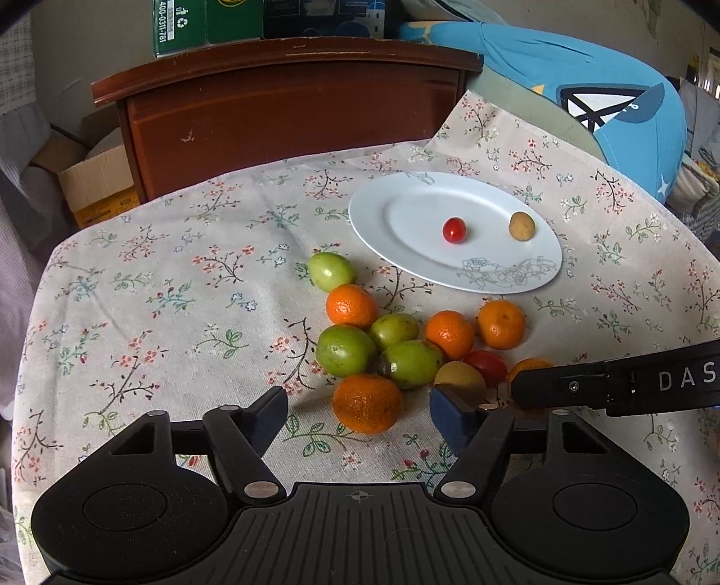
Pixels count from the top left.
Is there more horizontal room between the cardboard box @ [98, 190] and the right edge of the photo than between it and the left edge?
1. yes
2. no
1
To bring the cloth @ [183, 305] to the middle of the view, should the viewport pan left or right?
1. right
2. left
2
